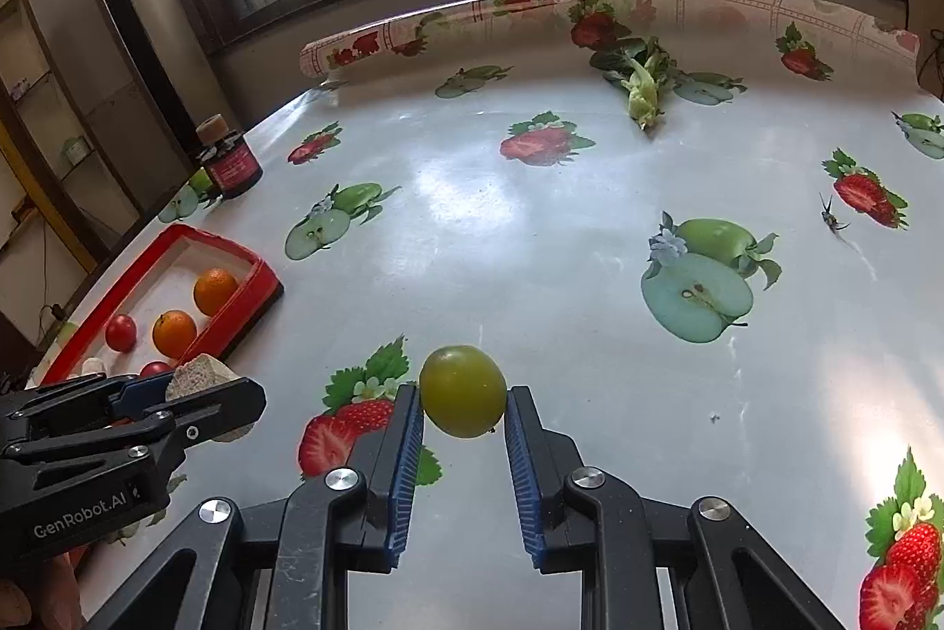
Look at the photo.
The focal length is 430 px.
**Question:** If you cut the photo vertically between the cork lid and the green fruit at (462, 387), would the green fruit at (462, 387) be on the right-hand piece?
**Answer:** Yes.

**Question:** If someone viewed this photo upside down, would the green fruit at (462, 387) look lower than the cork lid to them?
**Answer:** No.

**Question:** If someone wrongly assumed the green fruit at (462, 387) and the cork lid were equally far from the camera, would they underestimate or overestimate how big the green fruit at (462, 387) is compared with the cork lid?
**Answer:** Overestimate.

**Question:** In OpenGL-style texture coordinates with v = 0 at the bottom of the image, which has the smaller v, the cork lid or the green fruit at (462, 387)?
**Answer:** The green fruit.

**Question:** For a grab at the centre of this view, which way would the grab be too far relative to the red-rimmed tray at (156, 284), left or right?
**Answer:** Right.

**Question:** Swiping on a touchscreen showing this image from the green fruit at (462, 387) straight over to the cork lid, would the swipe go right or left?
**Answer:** Left.

